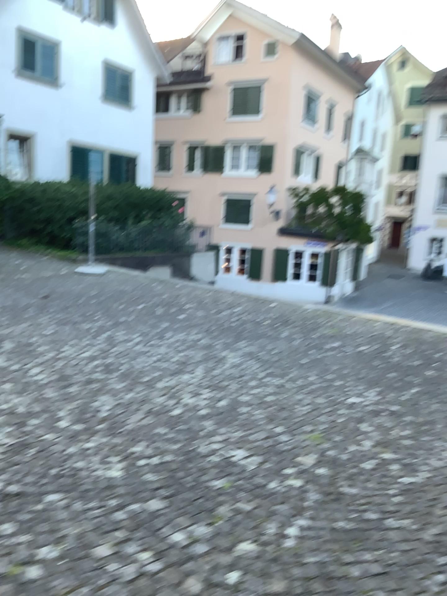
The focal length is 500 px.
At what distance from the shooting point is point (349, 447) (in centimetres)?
325

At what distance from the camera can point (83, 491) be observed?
2.36 metres

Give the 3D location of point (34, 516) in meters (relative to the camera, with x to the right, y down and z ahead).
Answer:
(-0.80, 0.96, 2.13)

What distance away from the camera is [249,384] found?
173 inches

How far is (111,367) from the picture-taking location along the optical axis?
441 cm

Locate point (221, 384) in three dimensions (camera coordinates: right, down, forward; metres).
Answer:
(-0.01, 0.80, 4.31)

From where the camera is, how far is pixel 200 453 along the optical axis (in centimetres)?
290

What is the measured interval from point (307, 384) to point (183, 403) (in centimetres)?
135

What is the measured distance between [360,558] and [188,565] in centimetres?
73

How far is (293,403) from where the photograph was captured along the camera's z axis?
158 inches

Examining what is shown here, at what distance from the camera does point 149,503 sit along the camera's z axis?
232cm

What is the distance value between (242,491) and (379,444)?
1.26 m

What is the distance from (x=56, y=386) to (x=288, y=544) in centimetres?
231

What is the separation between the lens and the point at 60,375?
161 inches

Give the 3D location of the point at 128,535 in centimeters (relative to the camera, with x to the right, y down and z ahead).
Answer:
(-39, 100, 206)

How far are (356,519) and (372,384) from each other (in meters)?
2.60

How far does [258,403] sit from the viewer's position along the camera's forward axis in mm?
3926

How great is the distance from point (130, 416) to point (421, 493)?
183cm
